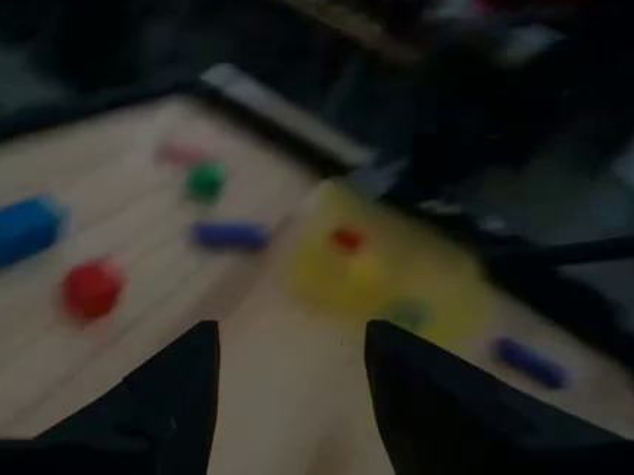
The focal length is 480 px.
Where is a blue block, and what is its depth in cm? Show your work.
Position in the image: (15, 230)
Endpoints: (8, 207), (23, 257)
Size in pixels = sqrt((23 - 8)^2 + (257 - 207)^2) = 52 px
Real size: about 3.9 cm
Distance from the camera = focal length * real size / size in pixels = 480 * 3.9 / 52 = 36.0 cm
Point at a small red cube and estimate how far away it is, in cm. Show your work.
Position in the image: (93, 284)
Endpoints: (63, 289), (121, 289)
Size in pixels = 121 - 63 = 58 px
Real size: about 3.9 cm
Distance from the camera = focal length * real size / size in pixels = 480 * 3.9 / 58 = 32.3 cm
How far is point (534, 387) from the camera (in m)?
0.490
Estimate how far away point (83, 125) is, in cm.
53.1
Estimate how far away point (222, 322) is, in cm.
38.9
